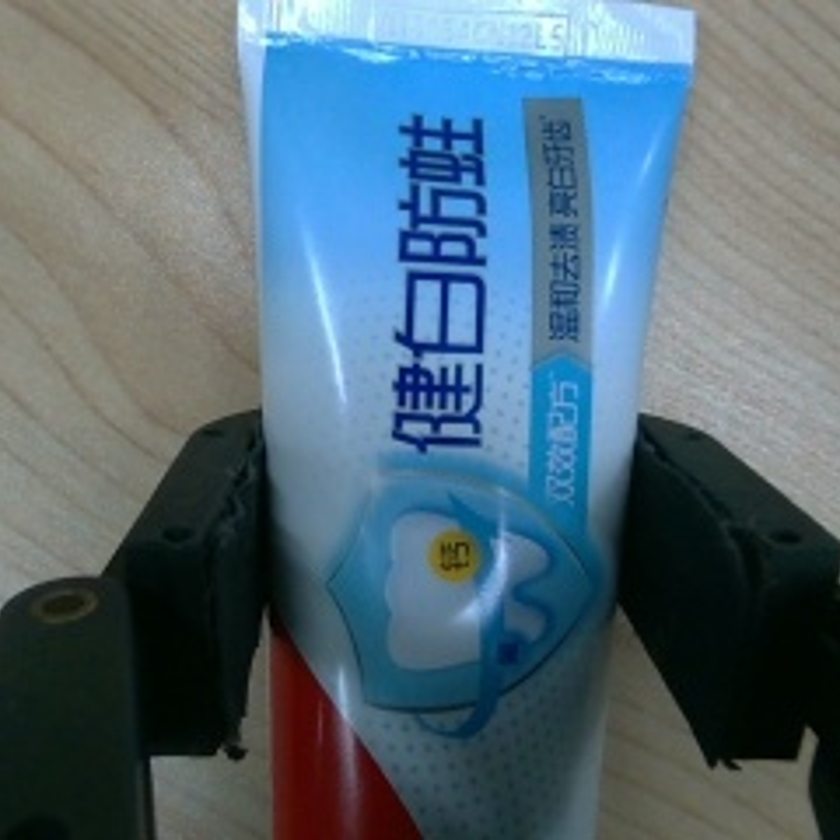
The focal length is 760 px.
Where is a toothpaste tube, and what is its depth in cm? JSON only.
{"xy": [467, 120], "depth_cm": 8.0}
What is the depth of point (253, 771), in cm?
10.5
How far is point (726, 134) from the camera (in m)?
0.104
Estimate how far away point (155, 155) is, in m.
0.106
